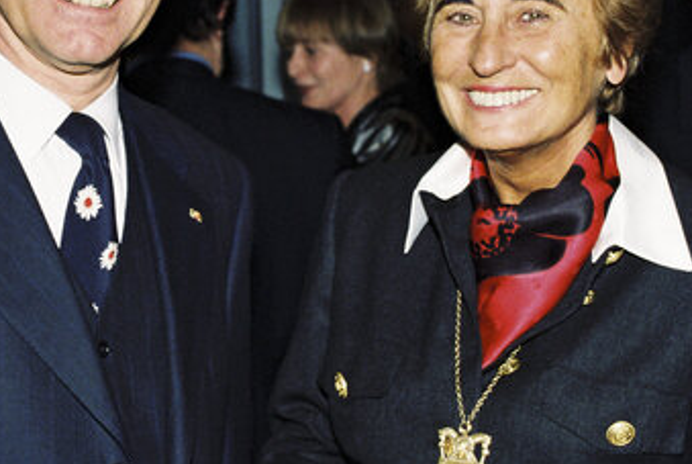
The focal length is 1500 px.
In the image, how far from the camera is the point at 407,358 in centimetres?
191

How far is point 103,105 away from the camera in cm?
181

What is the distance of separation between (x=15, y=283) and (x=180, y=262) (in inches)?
10.9

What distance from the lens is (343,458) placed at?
203 centimetres

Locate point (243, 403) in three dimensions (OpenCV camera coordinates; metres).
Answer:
(-0.14, 0.23, 2.03)

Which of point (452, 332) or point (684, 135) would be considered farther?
point (684, 135)

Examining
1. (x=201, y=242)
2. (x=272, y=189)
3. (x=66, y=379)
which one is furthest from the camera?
(x=272, y=189)

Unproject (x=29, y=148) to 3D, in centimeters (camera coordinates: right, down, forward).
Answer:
(-37, -10, 174)

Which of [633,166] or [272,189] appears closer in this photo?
[633,166]

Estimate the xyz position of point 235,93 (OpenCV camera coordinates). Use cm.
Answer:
(-32, -41, 442)

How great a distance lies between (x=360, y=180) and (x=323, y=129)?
2330mm

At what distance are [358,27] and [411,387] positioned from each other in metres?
3.11

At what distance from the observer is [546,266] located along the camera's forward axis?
1.87 meters

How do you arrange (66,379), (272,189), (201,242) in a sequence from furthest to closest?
(272,189)
(201,242)
(66,379)

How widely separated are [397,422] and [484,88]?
1.38 ft

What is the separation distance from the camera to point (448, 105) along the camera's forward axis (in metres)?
1.88

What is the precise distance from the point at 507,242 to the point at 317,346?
12.3 inches

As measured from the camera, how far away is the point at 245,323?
205 centimetres

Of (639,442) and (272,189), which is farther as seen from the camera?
(272,189)

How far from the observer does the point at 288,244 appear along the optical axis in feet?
14.5

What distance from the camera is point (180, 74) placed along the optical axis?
4.45 meters

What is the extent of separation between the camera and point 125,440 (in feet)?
5.55

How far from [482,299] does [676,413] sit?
277 millimetres
